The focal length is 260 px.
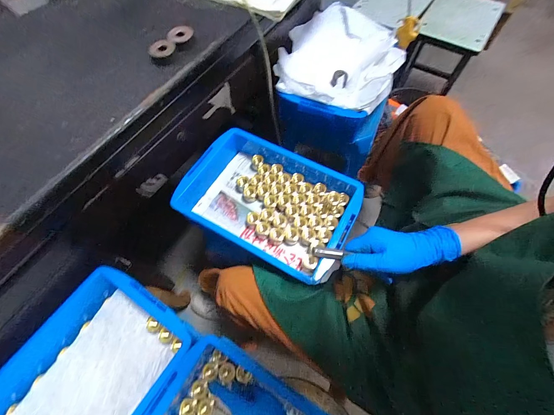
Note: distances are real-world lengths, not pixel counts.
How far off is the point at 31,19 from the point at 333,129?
0.66 meters

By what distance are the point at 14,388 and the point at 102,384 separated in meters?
0.15

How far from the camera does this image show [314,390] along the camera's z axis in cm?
50.6

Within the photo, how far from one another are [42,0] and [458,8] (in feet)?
4.23

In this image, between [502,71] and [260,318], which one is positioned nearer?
[260,318]

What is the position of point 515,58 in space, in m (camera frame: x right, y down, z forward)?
(1.363, -0.851, 1.470)

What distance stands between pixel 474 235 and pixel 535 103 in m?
1.52

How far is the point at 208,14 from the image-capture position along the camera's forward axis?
1.512ft

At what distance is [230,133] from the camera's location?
606 mm

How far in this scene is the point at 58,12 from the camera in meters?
0.47

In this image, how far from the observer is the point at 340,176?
0.55 m

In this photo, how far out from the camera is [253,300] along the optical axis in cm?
48.4

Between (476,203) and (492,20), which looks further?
(492,20)

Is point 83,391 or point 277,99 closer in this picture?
point 83,391

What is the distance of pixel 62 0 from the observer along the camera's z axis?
0.48 metres

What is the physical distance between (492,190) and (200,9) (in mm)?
613

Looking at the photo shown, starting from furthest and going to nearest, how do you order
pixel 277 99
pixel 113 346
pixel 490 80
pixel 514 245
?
pixel 490 80, pixel 277 99, pixel 113 346, pixel 514 245

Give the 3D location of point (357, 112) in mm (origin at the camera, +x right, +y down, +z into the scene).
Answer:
(197, -233, 627)

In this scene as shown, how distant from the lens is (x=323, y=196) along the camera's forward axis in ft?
1.89

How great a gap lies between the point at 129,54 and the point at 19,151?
0.22m

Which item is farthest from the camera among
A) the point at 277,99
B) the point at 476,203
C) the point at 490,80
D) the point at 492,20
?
the point at 490,80

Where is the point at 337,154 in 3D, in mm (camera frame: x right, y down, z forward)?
(186, -162, 794)

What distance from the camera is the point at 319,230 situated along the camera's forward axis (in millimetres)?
549
